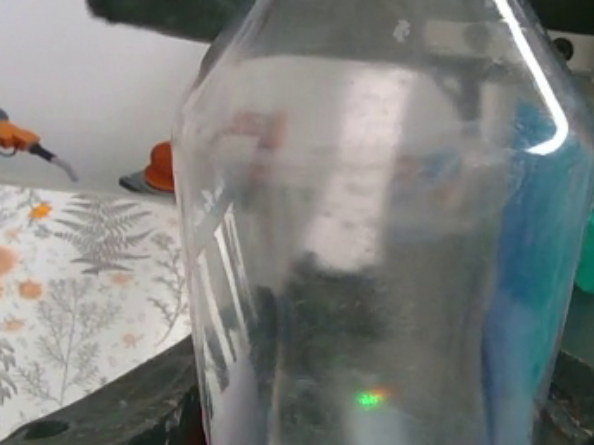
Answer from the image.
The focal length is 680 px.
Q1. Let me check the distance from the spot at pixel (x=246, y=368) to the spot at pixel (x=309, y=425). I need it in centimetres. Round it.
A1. About 1 centimetre, straight-line.

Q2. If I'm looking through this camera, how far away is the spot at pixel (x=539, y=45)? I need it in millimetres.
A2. Approximately 80 millimetres.

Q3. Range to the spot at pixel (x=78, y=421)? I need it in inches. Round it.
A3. About 3 inches.

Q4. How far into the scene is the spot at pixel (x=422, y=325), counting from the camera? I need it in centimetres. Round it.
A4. Close to 8 centimetres.

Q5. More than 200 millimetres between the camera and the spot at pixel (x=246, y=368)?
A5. no

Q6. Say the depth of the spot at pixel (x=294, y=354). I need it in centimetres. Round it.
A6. The depth is 8 centimetres.

